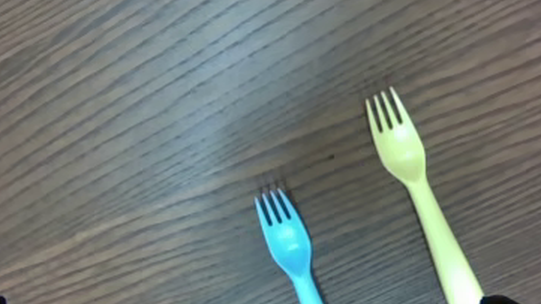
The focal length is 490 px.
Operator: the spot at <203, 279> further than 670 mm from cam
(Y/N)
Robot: N
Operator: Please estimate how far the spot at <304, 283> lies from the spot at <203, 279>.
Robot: 65 mm
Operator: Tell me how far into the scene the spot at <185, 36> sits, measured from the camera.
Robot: 288 mm
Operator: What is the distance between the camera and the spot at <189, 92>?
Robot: 293 mm
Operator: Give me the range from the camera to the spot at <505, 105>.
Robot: 294 mm
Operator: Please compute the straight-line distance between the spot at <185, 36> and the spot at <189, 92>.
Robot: 33 mm
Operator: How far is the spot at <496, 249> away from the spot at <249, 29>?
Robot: 201 mm
